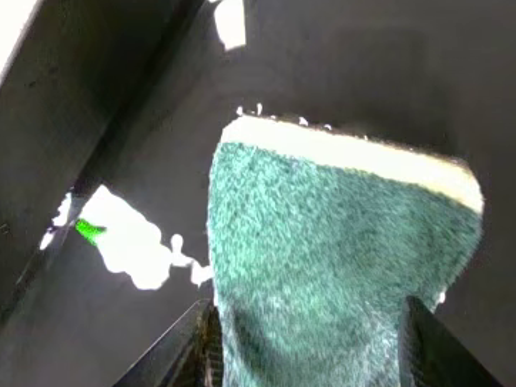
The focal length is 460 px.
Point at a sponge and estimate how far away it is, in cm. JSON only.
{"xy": [345, 212], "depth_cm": 9.2}
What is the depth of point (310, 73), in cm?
11.5
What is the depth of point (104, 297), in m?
0.133
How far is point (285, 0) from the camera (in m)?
0.113
